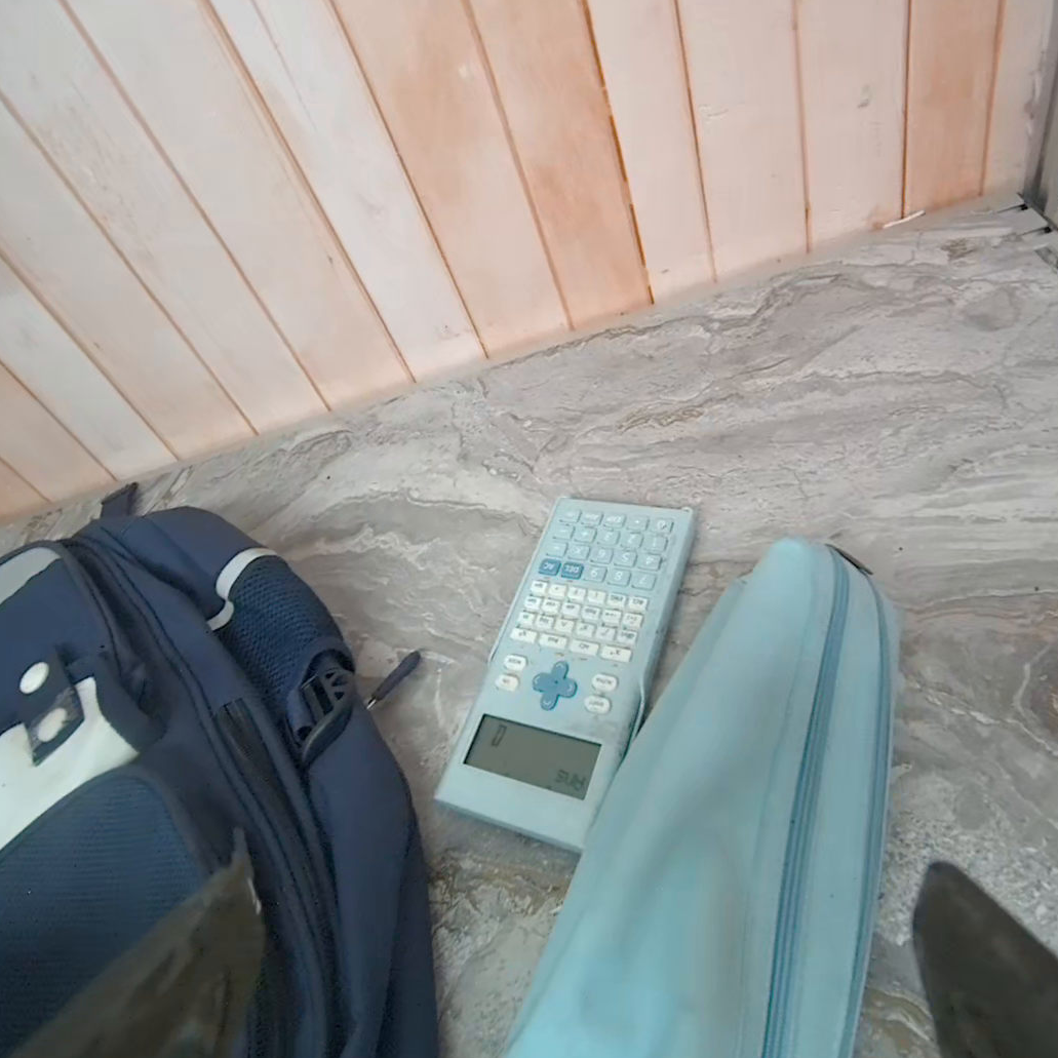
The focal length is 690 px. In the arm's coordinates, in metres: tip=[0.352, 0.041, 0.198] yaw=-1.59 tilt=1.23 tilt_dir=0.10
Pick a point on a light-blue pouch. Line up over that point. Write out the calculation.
Light-blue pouch: pixel (695, 998)
Where the gripper would land: (732, 1047)
Error right in the image ≈ -0.008 m
Error up in the image ≈ 0.011 m
Image right, in the arm's axes = (cos(yaw), sin(yaw)) = (cos(-1.59), sin(-1.59)) = (-0.019, -1.000)
Image up, in the arm's axes = (-sin(yaw), cos(yaw)) = (1.000, -0.019)
Move = error right · image right + error up · image up = -0.008 · (-0.019, -1.000) + 0.011 · (1.000, -0.019) = (0.011, 0.008) m
New position = tip + move = (0.352, 0.041) + (0.011, 0.008) = (0.363, 0.049) m
Distance to move = √(0.011² + 0.008²) = 0.014 m
Lined up before the move (within 0.02 m)? 0.014 < 0.02, so yes
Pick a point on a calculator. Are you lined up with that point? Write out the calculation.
Calculator: pixel (564, 691)
Where the gripper would land: (732, 1047)
Error right in the image ≈ -0.059 m
Error up in the image ≈ 0.128 m
Image right, in the arm's axes = (cos(yaw), sin(yaw)) = (cos(-1.59), sin(-1.59)) = (-0.019, -1.000)
Image up, in the arm's axes = (-sin(yaw), cos(yaw)) = (1.000, -0.019)
Move = error right · image right + error up · image up = -0.059 · (-0.019, -1.000) + 0.128 · (1.000, -0.019) = (0.129, 0.057) m
New position = tip + move = (0.352, 0.041) + (0.129, 0.057) = (0.481, 0.098) m
Distance to move = √(0.129² + 0.057²) = 0.141 m
Lined up (within 0.02 m)? 0.141 ≥ 0.02, so no
